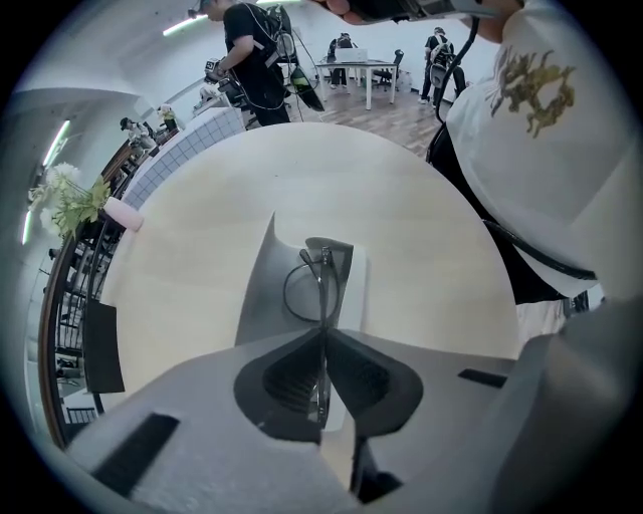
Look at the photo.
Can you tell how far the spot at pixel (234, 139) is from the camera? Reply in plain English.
Its depth is about 13.5 in.
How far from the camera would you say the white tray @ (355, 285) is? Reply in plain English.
5.8 in, roughly.
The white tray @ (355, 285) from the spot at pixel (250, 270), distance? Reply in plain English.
It comes to 4.7 in.
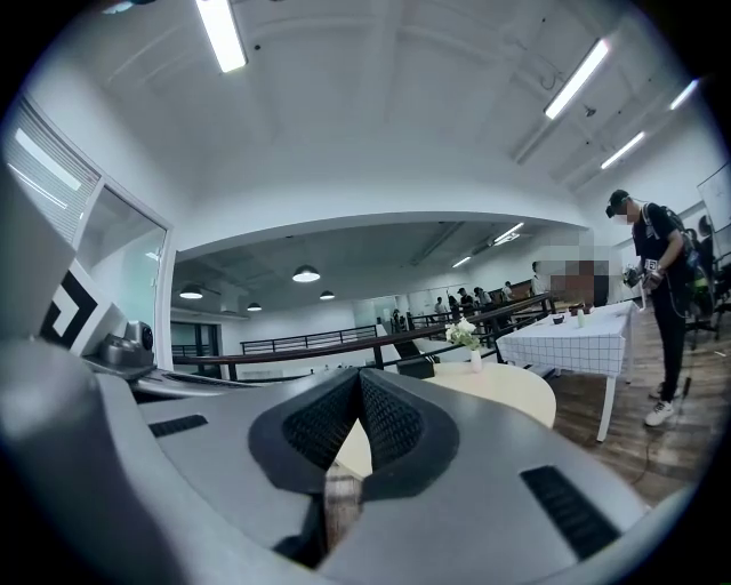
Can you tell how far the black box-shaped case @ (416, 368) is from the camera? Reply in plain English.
Its depth is about 35.5 in.
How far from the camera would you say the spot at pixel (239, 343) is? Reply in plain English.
200.0 in, roughly.
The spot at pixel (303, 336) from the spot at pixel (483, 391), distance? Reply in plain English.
It comes to 212.4 in.
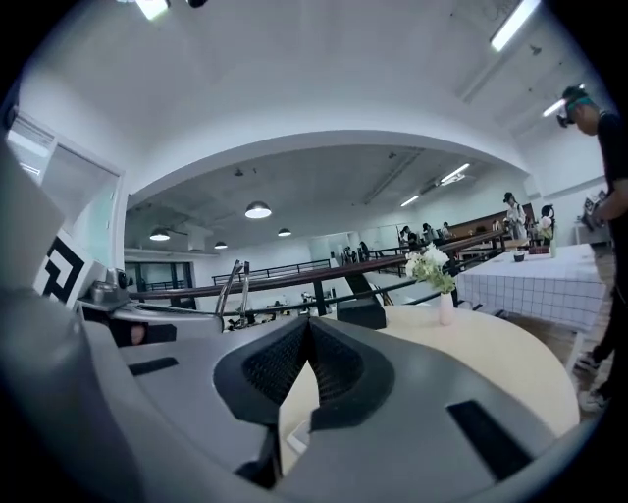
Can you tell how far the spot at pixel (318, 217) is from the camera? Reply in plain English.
Its depth is about 203.0 in.
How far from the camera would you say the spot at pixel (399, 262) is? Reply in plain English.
39.9 in, roughly.
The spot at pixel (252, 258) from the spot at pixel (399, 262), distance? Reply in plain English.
It comes to 197.5 in.
